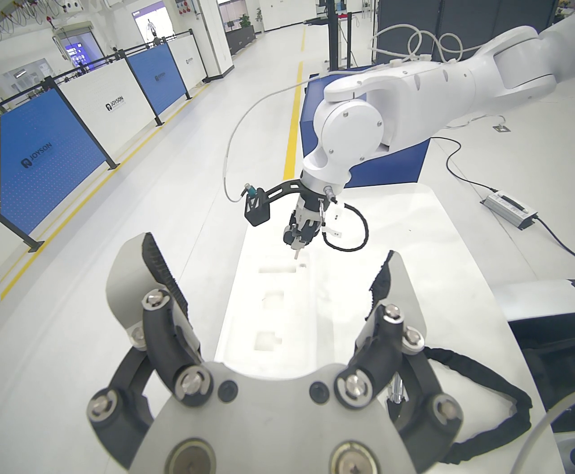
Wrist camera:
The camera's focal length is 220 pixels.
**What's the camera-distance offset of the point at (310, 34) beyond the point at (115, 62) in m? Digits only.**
3.23

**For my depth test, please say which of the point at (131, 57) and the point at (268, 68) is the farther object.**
point at (268, 68)

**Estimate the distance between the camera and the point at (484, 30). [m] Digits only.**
2.54

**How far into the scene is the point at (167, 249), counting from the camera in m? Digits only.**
1.60

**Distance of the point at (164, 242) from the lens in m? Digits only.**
1.66

